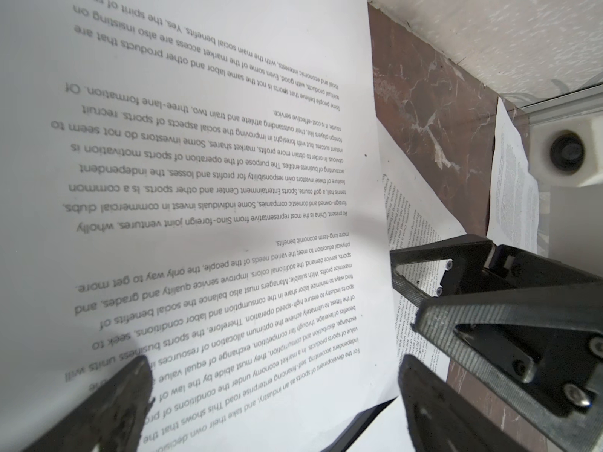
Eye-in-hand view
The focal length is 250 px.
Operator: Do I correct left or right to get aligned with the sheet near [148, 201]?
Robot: Looks like left.
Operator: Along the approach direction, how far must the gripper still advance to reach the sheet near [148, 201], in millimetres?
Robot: 32 mm along the approach axis.
